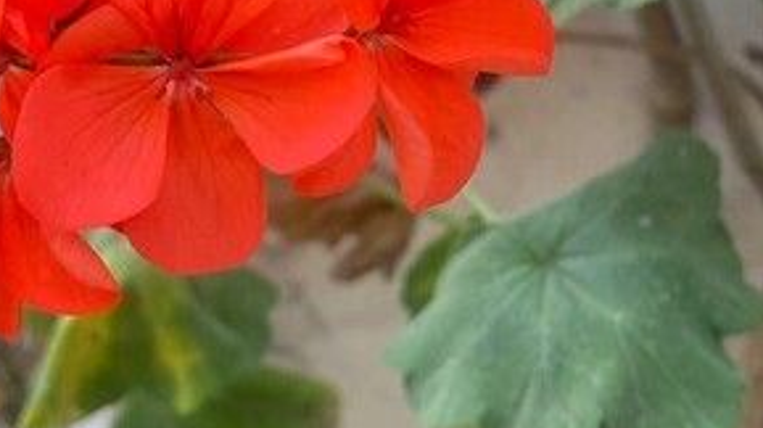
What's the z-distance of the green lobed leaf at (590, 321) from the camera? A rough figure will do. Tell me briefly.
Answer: Measured from the camera, the green lobed leaf at (590, 321) is 38 centimetres away.
